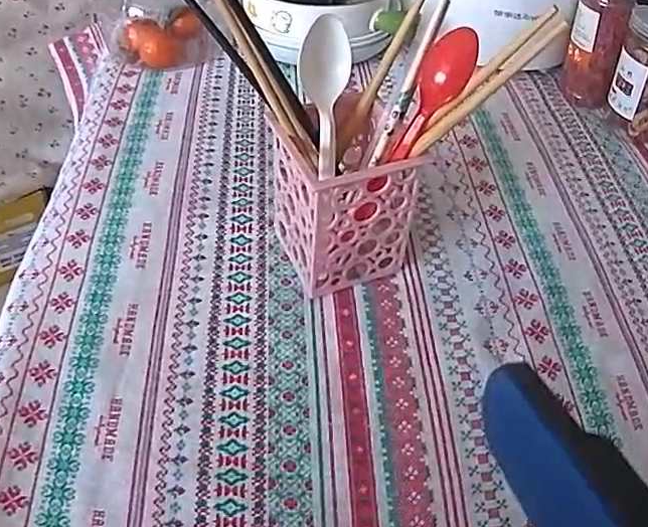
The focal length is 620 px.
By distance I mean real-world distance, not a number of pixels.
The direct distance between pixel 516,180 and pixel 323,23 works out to 23.0 centimetres.
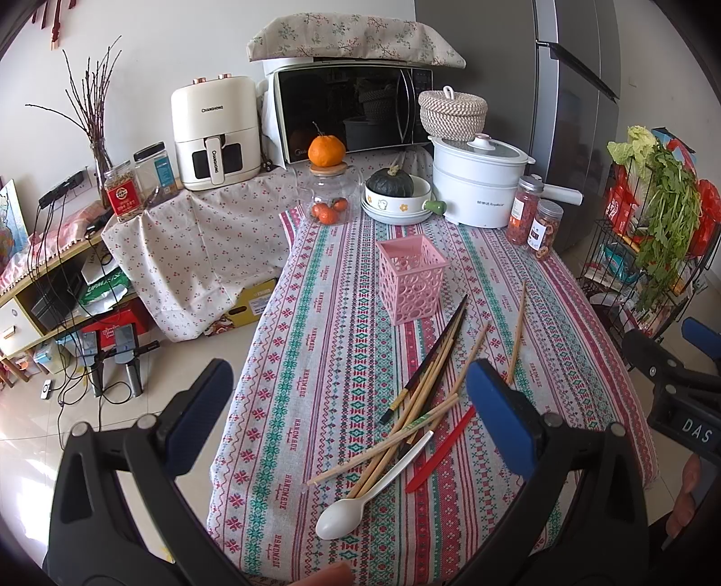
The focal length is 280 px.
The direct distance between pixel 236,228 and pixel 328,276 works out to 37.9 centimetres.
